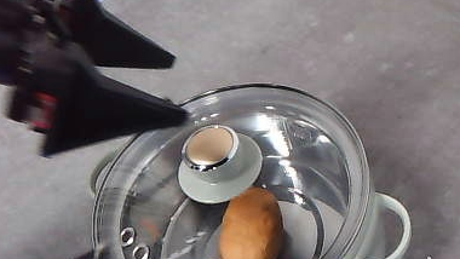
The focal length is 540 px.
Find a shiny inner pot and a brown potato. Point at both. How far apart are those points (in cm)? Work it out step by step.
Shiny inner pot: pixel (161, 235), depth ≈ 54.3 cm
Brown potato: pixel (253, 232), depth ≈ 47.1 cm
Gap in the image plane ≈ 9.9 cm
Depth gap = 54.3 - 47.1 = 7.2 cm
Total distance = sqrt(gap in the image plane^2 + depth gap^2) = sqrt(9.9^2 + 7.2^2) = 12.2 cm
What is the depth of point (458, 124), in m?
0.635
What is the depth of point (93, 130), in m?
0.351
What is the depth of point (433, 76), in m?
0.686
